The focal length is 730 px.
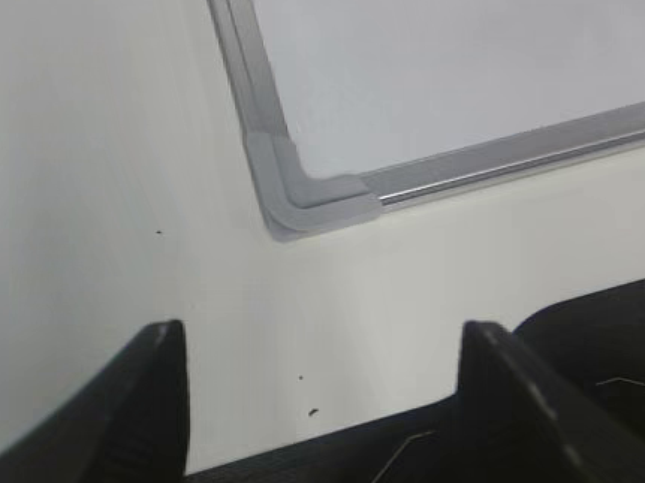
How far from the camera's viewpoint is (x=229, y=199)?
1.050 feet

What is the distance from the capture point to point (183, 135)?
32.3 cm

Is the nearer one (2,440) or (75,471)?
(75,471)

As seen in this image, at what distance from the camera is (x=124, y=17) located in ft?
1.09

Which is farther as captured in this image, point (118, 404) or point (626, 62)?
point (626, 62)

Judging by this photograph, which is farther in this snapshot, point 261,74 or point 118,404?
point 261,74

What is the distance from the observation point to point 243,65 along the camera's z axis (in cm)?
32.4

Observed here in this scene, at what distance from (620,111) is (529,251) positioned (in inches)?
3.00

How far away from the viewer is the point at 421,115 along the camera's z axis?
1.071 feet

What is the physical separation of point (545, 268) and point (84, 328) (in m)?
0.20

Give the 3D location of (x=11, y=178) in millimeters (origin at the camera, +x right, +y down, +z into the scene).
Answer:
(-135, -27, 315)

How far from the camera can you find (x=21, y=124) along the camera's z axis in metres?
0.32

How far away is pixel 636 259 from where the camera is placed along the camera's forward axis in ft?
1.08

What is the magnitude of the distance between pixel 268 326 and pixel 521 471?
22.4cm

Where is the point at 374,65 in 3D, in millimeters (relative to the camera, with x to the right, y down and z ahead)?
(24, -80, 329)

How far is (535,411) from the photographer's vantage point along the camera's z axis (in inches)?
3.55

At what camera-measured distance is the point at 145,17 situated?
33.2 centimetres

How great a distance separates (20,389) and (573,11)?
0.29 metres

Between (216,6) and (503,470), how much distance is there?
0.28 m

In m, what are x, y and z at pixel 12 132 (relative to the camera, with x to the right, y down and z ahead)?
(-0.136, -0.048, 0.318)

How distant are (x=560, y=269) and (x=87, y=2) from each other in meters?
0.24
